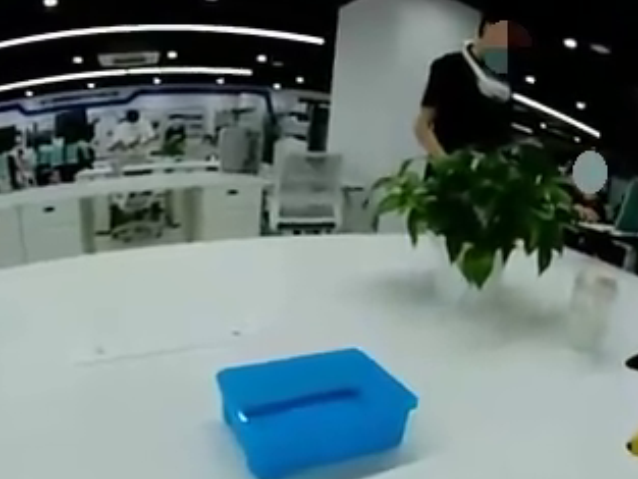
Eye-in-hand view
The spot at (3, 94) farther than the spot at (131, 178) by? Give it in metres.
Seen from the camera, the spot at (3, 94) lies further off than the spot at (131, 178) by about 1.28 m.
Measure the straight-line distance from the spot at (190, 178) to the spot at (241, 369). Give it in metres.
The real-world distance between the spot at (190, 178) and the spot at (241, 369) is approximately 2.65 m.
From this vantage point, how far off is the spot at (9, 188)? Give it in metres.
In this image, the depth of the spot at (9, 188) is roughly 4.11 m.
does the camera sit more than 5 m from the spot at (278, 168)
No
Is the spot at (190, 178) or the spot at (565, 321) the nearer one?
In the depth comparison of the spot at (190, 178) and the spot at (565, 321), the closer one is the spot at (565, 321).
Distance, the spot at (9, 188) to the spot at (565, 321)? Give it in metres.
Taking depth into account, the spot at (9, 188) and the spot at (565, 321) are 5.35 m apart.
